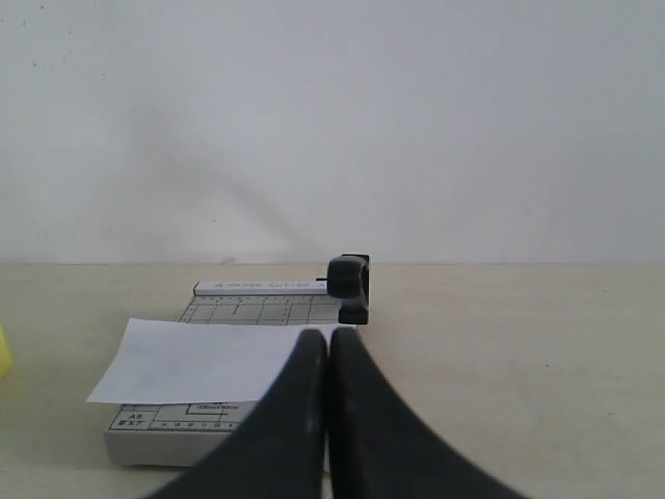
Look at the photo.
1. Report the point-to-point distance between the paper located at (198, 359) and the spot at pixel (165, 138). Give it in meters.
0.325 meters
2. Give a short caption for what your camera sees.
Paper sheet on a desktop paper cutter
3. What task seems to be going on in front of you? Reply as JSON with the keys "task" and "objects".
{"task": "cutting or positioning a sheet of paper on a paper cutter", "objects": ["sheet of paper", "paper cutter"]}
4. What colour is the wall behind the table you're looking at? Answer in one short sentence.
The wall is a pale greyish white.
